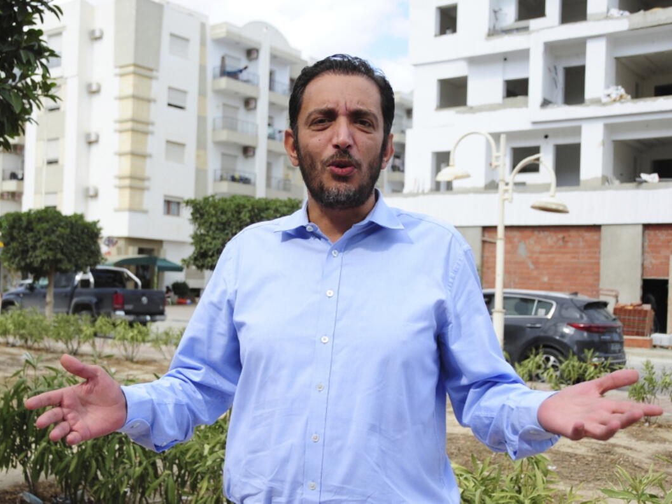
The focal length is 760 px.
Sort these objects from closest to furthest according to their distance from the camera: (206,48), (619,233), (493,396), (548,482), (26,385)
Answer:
(493,396)
(548,482)
(26,385)
(619,233)
(206,48)

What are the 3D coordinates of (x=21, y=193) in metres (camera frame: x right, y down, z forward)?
(-19.31, -3.61, 46.25)

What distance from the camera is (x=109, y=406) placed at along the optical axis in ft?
6.53

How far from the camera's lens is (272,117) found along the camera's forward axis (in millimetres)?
49587

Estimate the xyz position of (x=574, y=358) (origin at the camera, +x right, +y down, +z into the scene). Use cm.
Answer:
(291, 129, 922)

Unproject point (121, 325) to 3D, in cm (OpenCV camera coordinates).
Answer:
(-370, 128, 1303)

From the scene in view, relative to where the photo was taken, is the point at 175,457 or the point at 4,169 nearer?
the point at 175,457

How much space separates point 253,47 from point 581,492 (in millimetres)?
44222

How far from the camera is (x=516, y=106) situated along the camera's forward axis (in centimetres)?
2758

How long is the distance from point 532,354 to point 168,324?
1736 cm

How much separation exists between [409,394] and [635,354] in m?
19.7

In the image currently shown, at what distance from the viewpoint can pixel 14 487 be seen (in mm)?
5127

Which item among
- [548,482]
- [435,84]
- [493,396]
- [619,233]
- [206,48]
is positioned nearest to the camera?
[493,396]

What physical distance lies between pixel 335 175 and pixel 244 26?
47.0 metres

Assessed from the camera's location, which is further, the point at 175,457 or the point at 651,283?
the point at 651,283

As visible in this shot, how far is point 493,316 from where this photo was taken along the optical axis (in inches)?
497

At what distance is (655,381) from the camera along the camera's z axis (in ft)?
27.7

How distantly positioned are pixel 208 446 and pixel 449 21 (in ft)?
96.0

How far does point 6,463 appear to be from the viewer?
15.5 feet

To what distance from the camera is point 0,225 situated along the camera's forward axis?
17.7 feet

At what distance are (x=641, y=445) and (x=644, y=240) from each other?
61.4ft

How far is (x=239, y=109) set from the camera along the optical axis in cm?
4694
